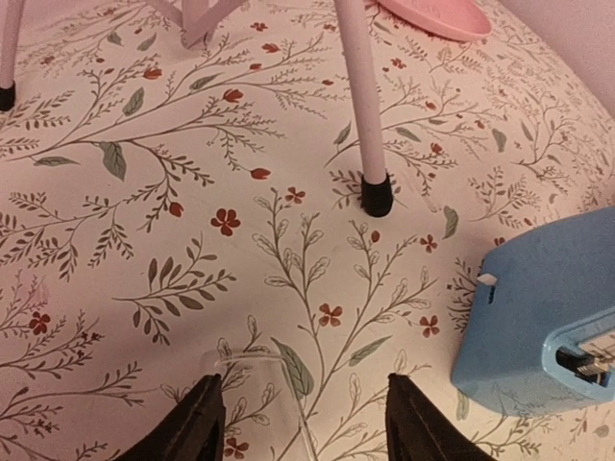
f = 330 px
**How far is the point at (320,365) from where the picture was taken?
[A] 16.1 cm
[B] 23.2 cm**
A

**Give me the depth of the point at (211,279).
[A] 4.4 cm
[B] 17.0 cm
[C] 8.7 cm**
B

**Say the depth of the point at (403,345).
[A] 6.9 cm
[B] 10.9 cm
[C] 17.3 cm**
C

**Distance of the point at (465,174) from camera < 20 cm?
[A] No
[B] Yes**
A

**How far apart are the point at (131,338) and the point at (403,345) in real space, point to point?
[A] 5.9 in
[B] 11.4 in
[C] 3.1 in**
A

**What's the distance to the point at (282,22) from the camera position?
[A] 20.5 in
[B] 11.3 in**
B

